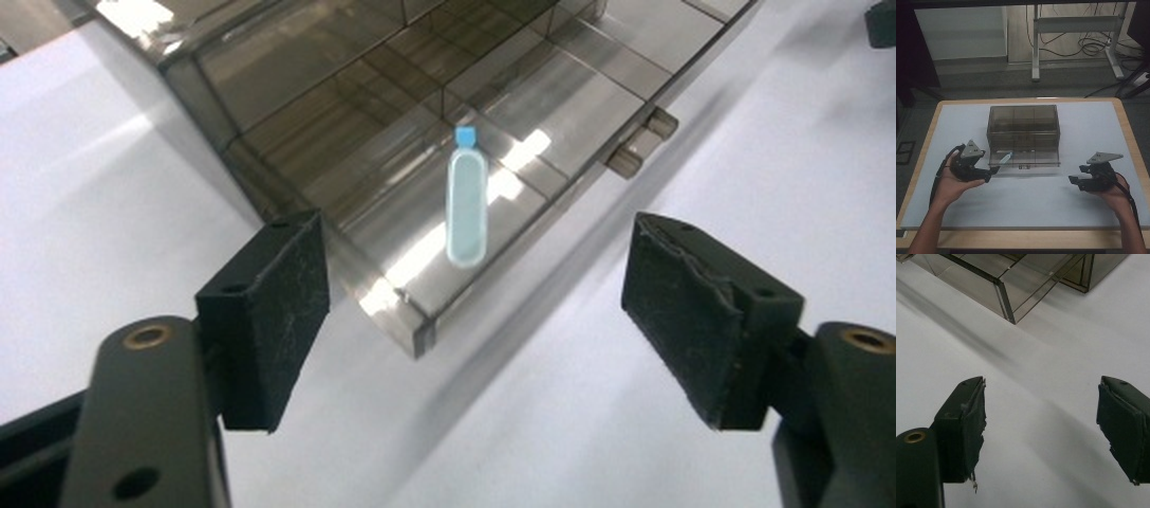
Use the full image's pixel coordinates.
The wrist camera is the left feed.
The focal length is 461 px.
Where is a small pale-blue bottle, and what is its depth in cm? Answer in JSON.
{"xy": [465, 202], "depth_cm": 21.6}
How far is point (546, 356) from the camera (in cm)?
17.8
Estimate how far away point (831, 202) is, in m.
0.210
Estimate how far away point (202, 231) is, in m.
0.215
